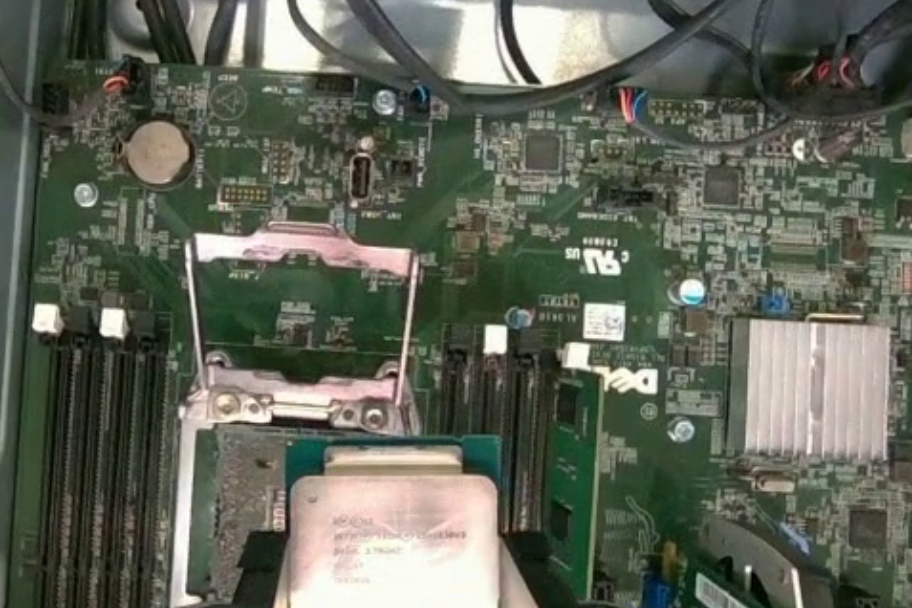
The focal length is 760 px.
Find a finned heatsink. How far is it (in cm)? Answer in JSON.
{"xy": [807, 387], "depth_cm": 22.8}
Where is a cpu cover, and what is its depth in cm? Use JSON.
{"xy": [303, 241], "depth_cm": 24.2}
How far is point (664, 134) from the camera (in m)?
0.23
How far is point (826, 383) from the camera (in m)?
0.23
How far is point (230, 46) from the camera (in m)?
0.26
